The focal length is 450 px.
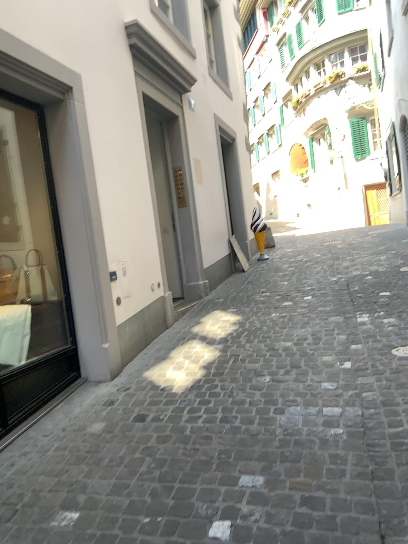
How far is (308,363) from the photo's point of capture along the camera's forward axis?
316 centimetres

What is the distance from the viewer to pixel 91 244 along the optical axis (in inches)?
132

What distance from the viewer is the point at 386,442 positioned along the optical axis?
215cm

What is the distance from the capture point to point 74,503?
1.99 metres

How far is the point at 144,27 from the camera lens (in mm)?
4527

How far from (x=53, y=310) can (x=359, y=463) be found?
7.52ft

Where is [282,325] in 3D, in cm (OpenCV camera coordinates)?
(71, 50, 411)

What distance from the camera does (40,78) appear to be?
2977 millimetres

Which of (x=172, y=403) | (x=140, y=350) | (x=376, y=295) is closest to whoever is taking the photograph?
(x=172, y=403)

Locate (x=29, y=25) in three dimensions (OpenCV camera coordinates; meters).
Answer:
(-1.12, -1.56, 2.89)

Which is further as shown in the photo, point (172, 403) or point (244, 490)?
point (172, 403)

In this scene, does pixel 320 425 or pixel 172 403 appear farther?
pixel 172 403

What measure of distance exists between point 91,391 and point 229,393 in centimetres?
100

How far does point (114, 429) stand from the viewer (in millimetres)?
2598

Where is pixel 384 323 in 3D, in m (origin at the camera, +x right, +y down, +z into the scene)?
(1.46, 0.43, 3.68)

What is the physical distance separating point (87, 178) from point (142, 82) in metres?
1.81

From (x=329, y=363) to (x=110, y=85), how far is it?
9.44ft

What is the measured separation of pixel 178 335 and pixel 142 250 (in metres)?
0.85

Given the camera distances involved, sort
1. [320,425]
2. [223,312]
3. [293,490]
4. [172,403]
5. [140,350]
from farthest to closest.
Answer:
[223,312]
[140,350]
[172,403]
[320,425]
[293,490]

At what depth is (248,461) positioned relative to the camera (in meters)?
2.14

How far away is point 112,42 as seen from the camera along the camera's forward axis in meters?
3.97

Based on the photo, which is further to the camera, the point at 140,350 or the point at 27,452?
the point at 140,350

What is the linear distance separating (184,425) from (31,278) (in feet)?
5.70
